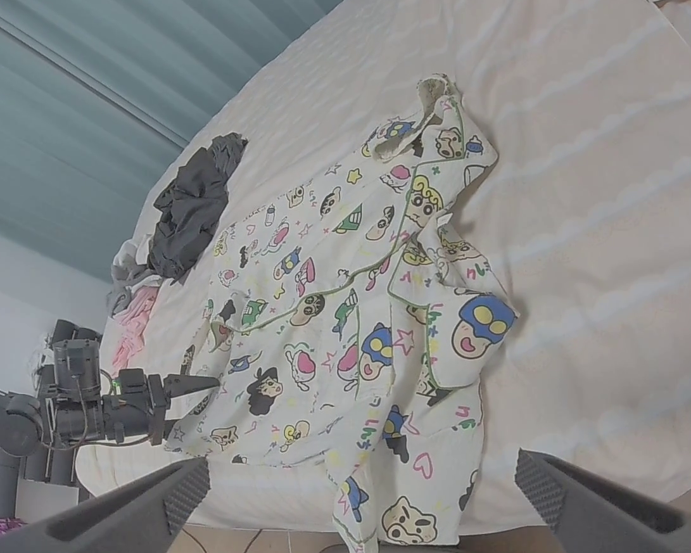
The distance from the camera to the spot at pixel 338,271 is 0.39 metres.
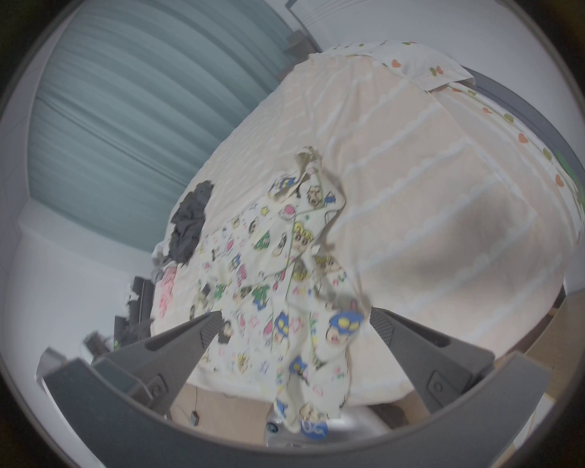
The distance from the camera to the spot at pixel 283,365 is 0.19 metres.
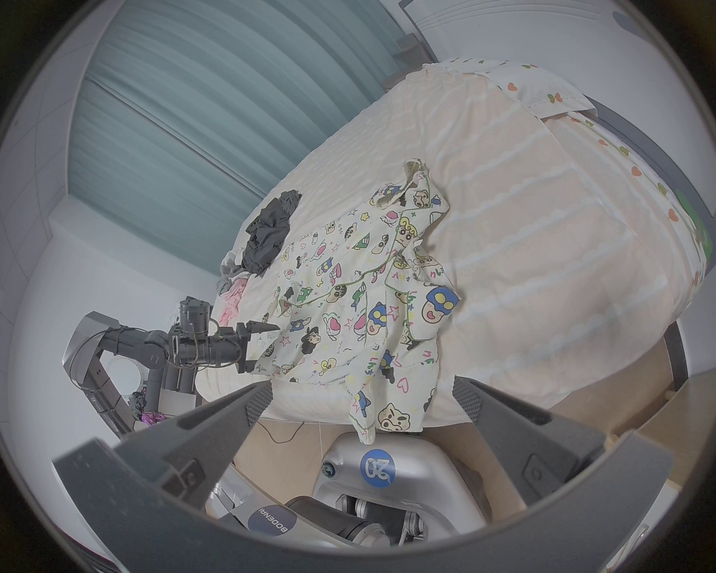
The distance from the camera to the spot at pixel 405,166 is 0.34 metres.
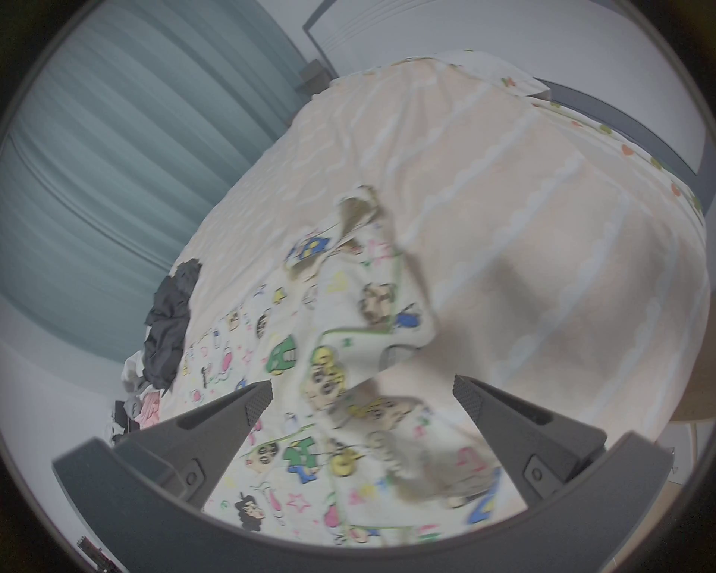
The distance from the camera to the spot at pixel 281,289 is 0.25 metres.
